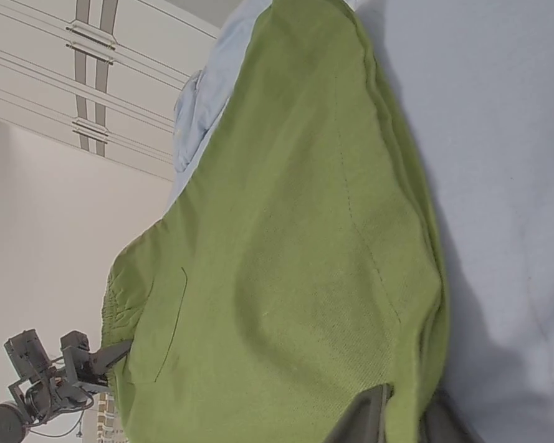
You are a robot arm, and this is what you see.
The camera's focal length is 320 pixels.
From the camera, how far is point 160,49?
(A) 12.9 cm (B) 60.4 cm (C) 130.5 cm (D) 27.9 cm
C

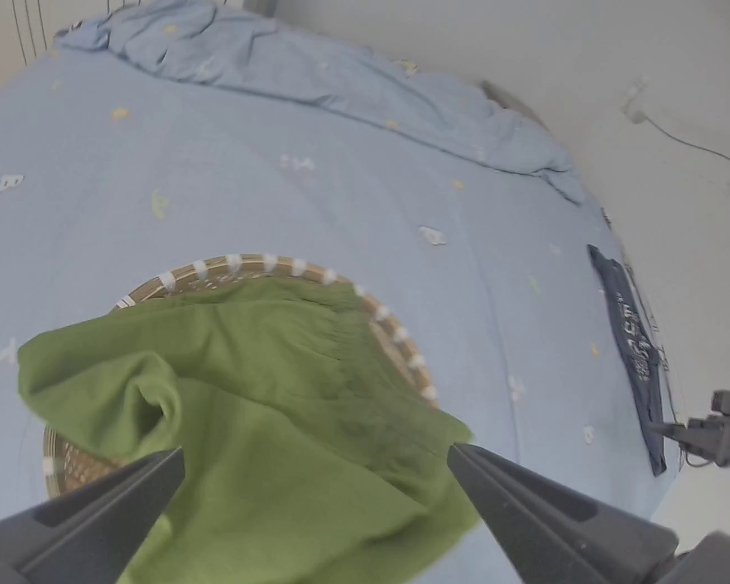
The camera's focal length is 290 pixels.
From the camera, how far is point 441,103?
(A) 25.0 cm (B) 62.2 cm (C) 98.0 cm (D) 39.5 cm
B

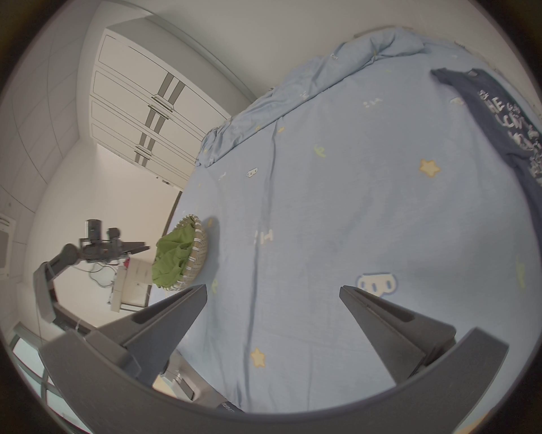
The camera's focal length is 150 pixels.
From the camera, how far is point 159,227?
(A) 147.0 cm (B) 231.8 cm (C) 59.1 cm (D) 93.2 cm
B

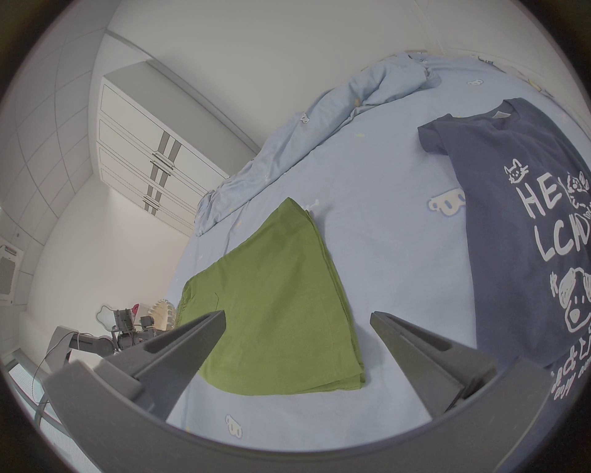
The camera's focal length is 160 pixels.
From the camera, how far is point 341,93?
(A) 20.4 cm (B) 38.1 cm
B

